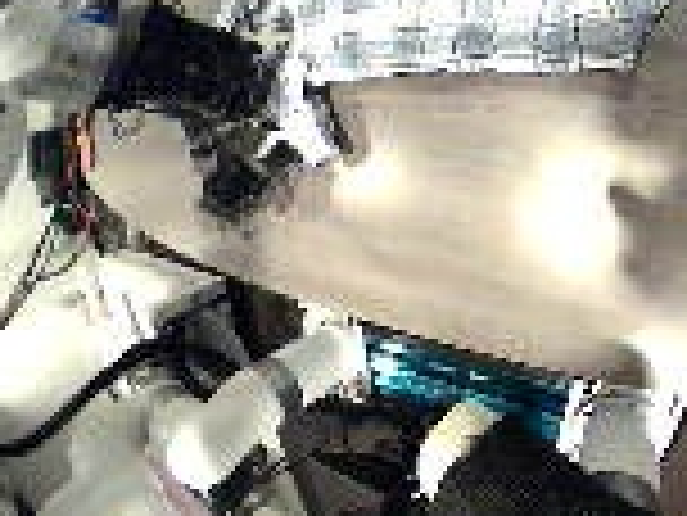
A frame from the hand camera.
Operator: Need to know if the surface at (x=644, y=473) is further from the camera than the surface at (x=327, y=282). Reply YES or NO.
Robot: NO
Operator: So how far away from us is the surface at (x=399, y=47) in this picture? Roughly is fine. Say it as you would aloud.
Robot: twenty-eight centimetres
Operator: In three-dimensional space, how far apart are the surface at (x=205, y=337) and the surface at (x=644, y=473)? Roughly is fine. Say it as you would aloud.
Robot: one hundred seventy-five centimetres
